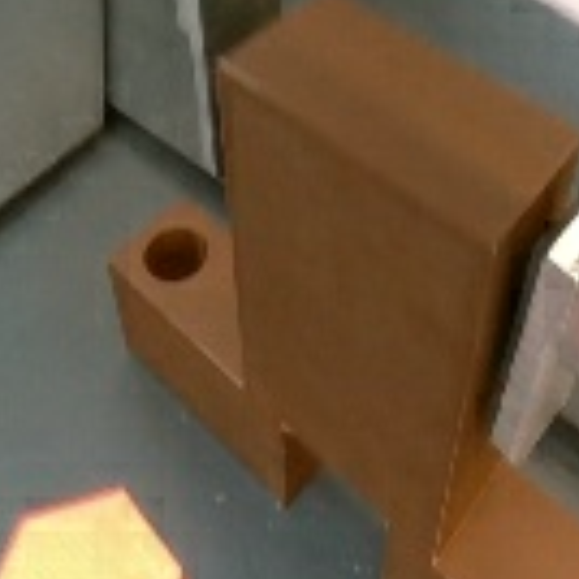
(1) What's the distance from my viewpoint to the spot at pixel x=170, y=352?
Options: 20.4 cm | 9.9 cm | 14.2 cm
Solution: 20.4 cm
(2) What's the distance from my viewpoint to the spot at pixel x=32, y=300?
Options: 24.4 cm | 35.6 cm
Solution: 24.4 cm
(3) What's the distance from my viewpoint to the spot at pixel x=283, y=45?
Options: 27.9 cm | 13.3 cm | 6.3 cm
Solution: 13.3 cm
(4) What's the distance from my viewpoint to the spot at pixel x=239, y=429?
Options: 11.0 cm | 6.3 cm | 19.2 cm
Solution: 19.2 cm
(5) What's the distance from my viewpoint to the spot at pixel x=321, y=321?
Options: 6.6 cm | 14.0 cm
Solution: 14.0 cm
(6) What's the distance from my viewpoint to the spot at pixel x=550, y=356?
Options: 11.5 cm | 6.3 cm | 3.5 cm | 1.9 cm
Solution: 11.5 cm
